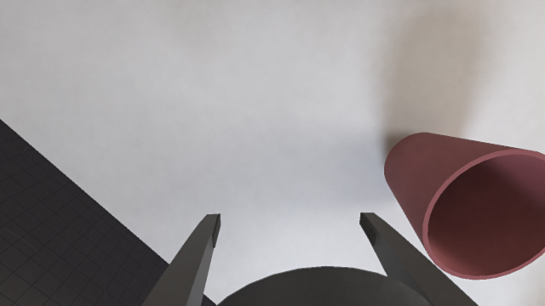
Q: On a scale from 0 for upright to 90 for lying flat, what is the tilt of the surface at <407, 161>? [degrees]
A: ~9 degrees
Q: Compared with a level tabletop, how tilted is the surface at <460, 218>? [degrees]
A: ~81 degrees
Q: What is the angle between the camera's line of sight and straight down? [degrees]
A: ~19 degrees
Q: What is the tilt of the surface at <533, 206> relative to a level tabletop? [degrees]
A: ~81 degrees
